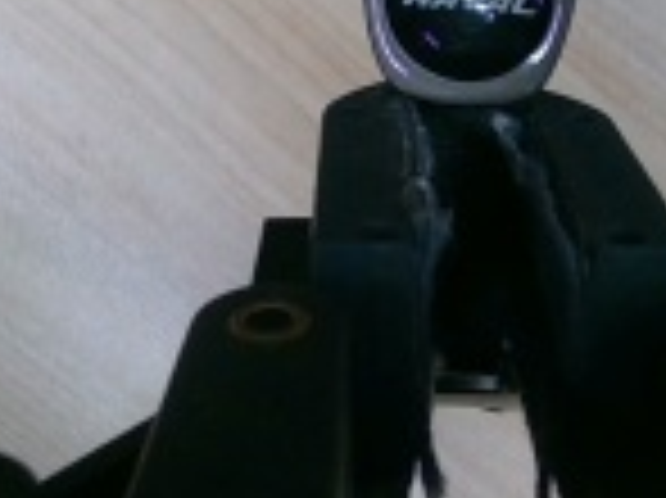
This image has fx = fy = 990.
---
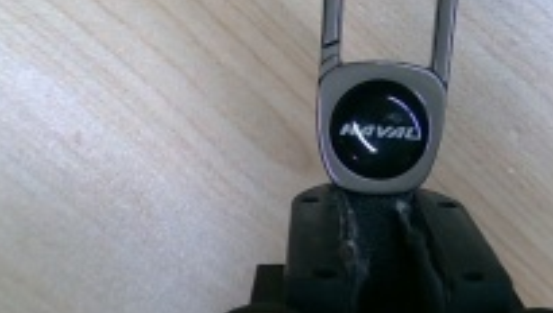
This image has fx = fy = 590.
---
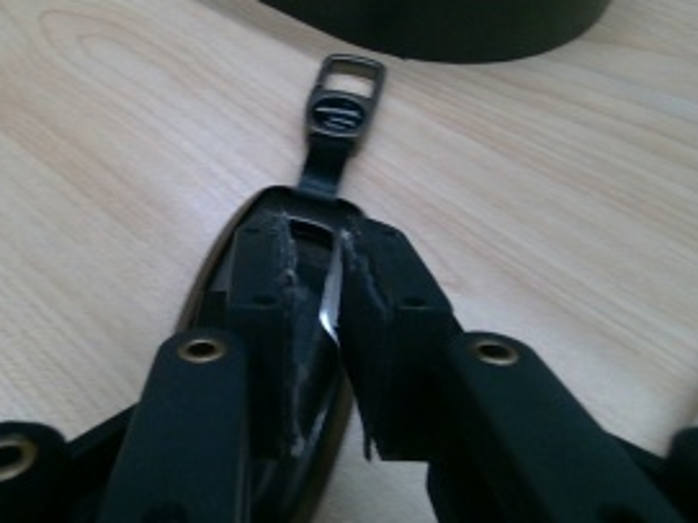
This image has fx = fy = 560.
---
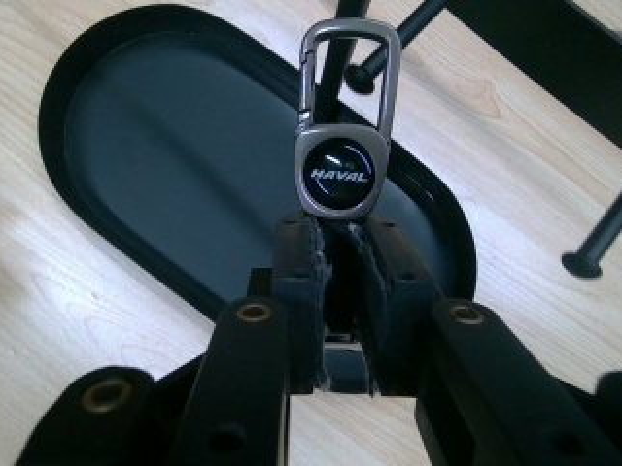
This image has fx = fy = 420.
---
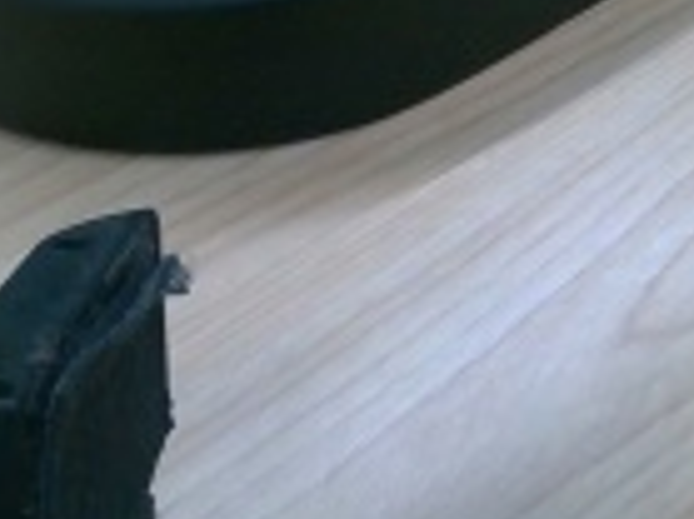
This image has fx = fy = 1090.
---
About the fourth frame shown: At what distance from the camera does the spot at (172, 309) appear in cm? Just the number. 27.6
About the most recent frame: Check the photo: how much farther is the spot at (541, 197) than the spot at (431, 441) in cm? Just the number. 2.5
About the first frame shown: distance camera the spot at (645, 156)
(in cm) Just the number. 21.0
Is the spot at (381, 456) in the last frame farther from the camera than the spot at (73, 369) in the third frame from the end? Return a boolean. true
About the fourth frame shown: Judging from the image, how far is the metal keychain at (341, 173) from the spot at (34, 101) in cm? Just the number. 29.2
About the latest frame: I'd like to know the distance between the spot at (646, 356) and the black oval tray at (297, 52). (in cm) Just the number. 6.8
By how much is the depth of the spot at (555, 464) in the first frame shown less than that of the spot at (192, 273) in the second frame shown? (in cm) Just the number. 6.4
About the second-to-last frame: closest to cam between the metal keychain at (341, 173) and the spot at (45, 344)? metal keychain at (341, 173)
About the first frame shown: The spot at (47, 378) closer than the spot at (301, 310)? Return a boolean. false
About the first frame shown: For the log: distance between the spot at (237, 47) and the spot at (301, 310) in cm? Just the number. 13.9
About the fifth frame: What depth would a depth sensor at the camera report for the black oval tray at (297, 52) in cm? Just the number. 16.4
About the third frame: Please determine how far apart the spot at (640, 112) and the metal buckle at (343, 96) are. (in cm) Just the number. 9.9
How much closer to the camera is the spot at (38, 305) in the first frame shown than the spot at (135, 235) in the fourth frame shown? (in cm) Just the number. 6.0
